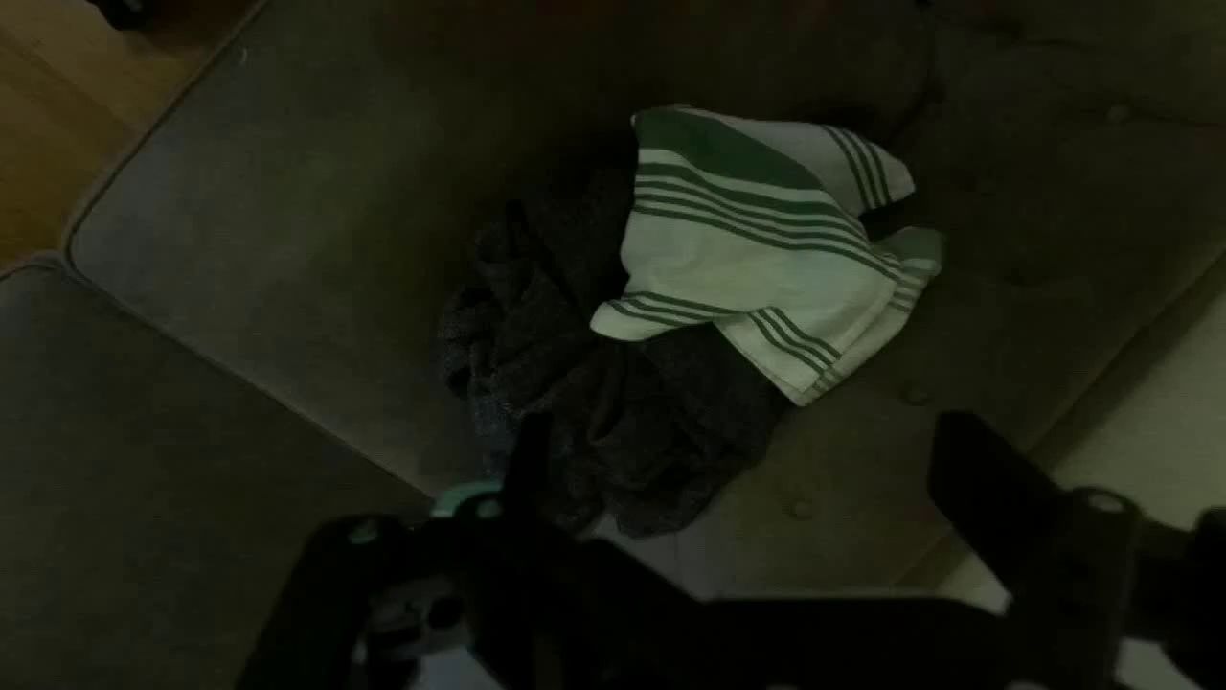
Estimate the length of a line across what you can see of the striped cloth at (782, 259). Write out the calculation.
Actual size: about 30.1 cm
Edges: (627, 227), (923, 288)
Size in the image = sqrt((923 - 627)^2 + (288 - 227)^2) = 302 px
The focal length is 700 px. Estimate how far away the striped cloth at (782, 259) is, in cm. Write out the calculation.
Distance from the camera = focal length * actual size / size in the image = 700 * 30.1 / 302 = 69.8 cm
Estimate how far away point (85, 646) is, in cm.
66.3
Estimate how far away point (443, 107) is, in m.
0.658
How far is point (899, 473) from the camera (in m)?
0.671
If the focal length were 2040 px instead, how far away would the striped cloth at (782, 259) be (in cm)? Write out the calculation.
Distance from the camera = focal length * actual size / size in the image = 2040 * 30.1 / 302 = 203.3 cm
